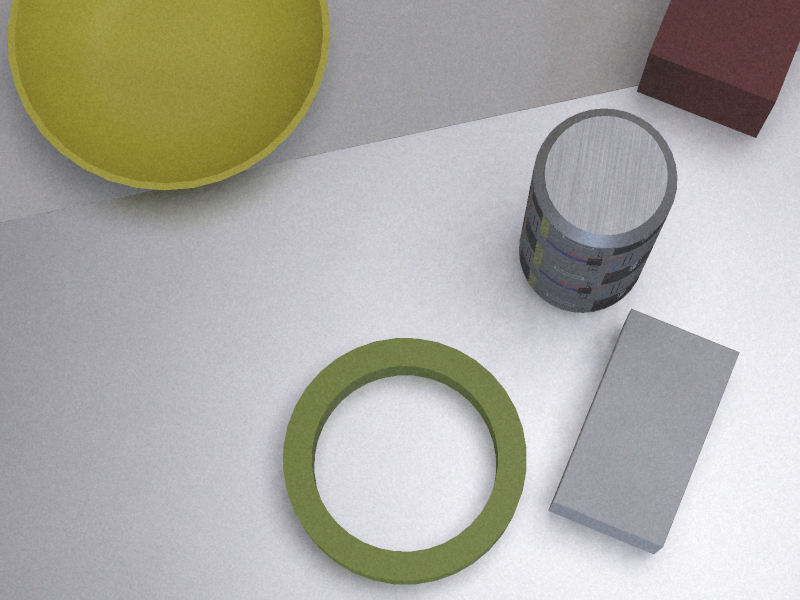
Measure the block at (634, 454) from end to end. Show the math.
True span ≈ 8.9 cm
Opposite edges: (603, 533), (685, 330)
Apparent span = √((685 - 603)² + (533 - 330)²) = 219 px
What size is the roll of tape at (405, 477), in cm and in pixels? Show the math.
True span ≈ 10.0 cm
Opposite edges: (405, 338), (405, 583)
Apparent span = 583 - 338 = 245 px
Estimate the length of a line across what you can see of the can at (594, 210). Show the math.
True span ≈ 5.3 cm
Opposite edges: (531, 181), (656, 239)
Apparent span = √((656 - 531)² + (239 - 181)²) = 138 px
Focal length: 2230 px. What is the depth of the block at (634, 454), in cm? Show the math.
Distance from the camera = focal length × true span / apparent span = 2230 × 8.9 / 219 = 90.6 cm
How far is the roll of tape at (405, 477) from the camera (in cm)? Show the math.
Distance from the camera = focal length × true span / apparent span = 2230 × 10.0 / 245 = 91.0 cm
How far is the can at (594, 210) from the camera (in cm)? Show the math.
Distance from the camera = focal length × true span / apparent span = 2230 × 5.3 / 138 = 85.6 cm
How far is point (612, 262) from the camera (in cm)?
84.0
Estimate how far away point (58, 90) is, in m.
0.947
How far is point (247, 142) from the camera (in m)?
0.940
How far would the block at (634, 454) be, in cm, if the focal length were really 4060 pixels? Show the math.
Distance from the camera = focal length × true span / apparent span = 4060 × 8.9 / 219 = 165.0 cm
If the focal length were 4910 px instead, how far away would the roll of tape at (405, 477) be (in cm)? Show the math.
Distance from the camera = focal length × true span / apparent span = 4910 × 10.0 / 245 = 200.4 cm
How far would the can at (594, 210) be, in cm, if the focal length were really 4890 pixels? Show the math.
Distance from the camera = focal length × true span / apparent span = 4890 × 5.3 / 138 = 187.8 cm
